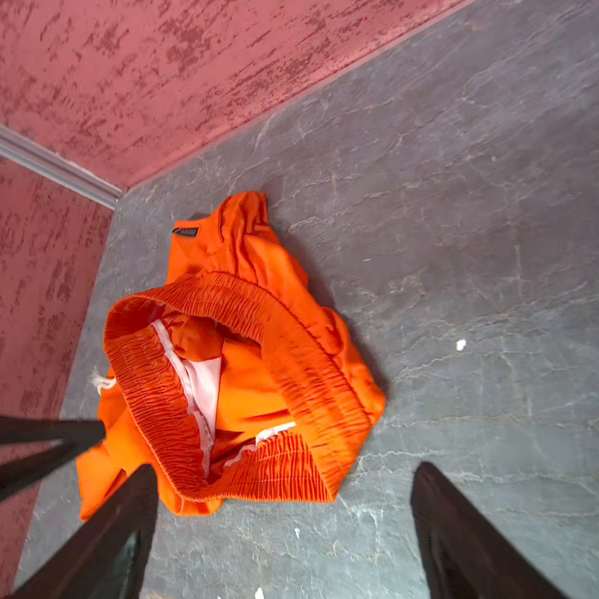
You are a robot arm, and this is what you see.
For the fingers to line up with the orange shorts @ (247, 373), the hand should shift 0.028 m to the left.
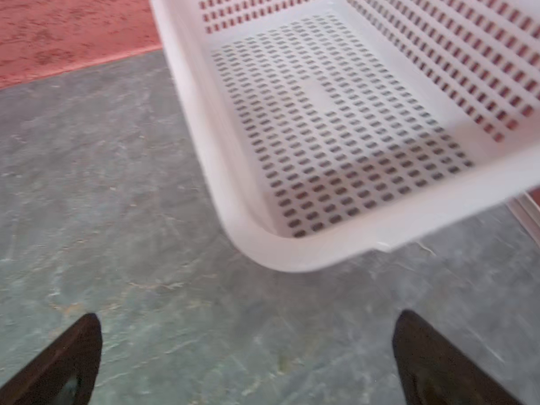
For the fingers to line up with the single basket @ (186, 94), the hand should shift 0.035 m to the left.
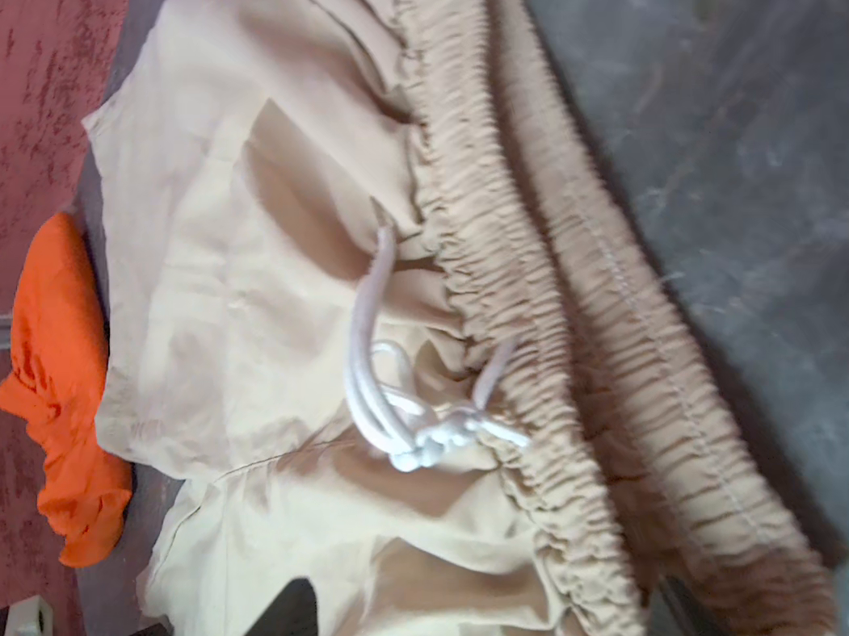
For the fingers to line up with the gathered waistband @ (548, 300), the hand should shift 0.025 m to the right.
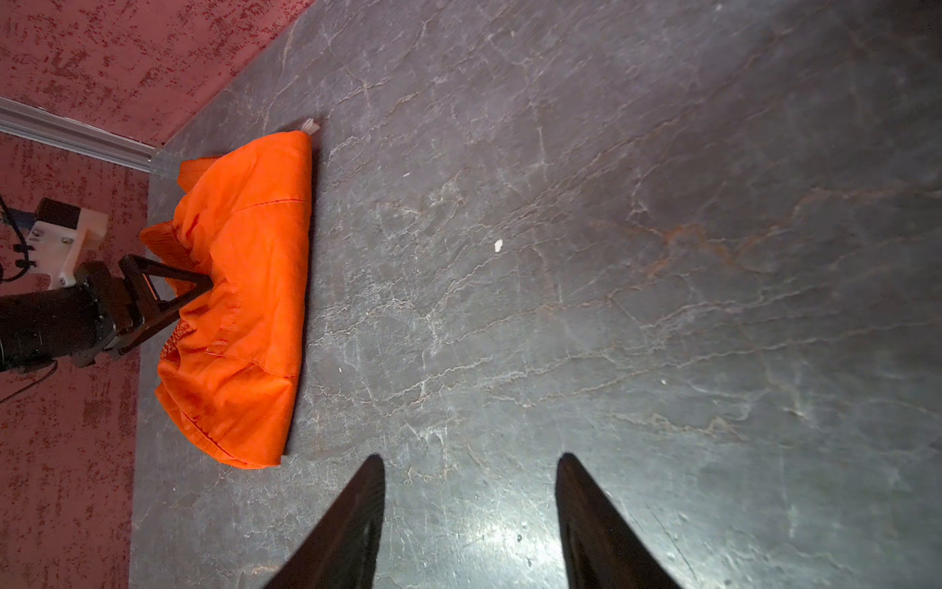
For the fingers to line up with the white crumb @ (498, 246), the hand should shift 0.023 m to the right.
